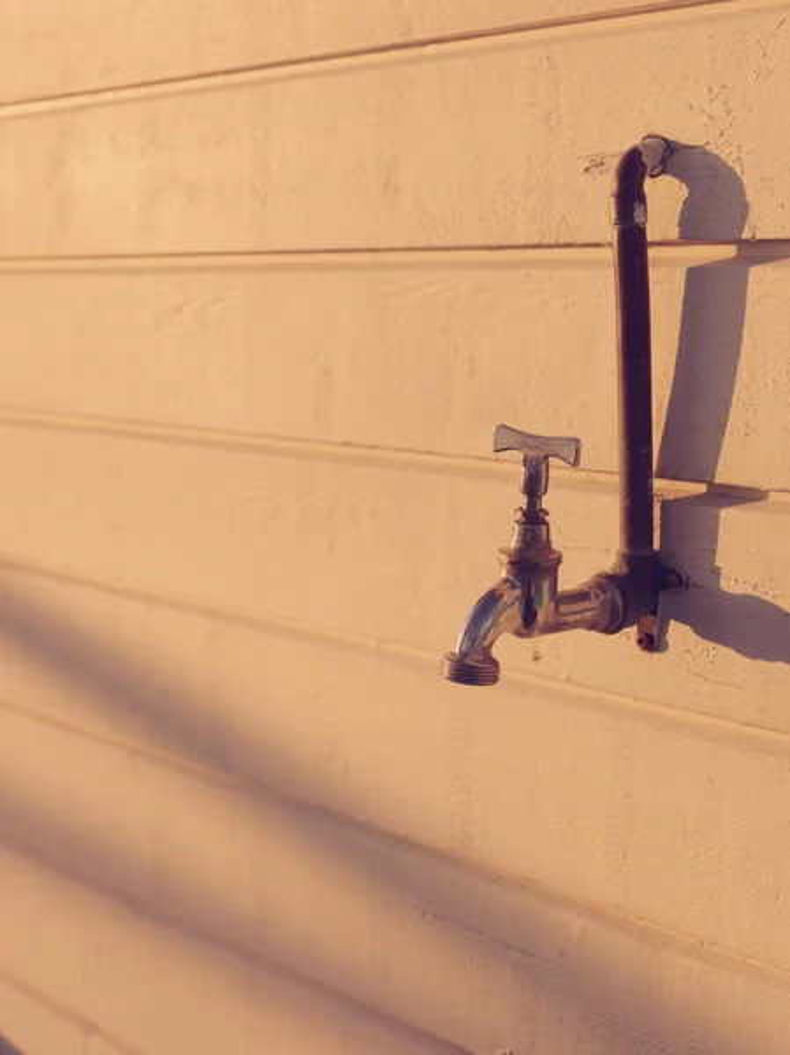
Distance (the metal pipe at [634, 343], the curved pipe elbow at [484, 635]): 173 mm
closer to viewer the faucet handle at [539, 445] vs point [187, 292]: the faucet handle at [539, 445]
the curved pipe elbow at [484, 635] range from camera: 1053 mm
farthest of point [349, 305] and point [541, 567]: point [349, 305]
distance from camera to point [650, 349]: 1088 mm
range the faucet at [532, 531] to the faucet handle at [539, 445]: 45 mm
